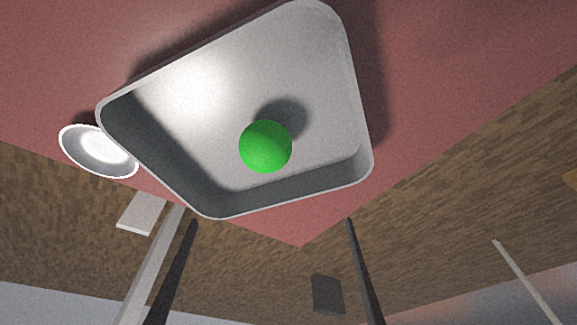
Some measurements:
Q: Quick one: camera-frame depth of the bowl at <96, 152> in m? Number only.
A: 0.28
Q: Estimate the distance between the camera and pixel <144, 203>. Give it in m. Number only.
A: 1.52
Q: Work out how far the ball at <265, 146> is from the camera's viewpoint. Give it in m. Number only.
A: 0.21
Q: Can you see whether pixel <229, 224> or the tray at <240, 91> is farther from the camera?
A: pixel <229, 224>
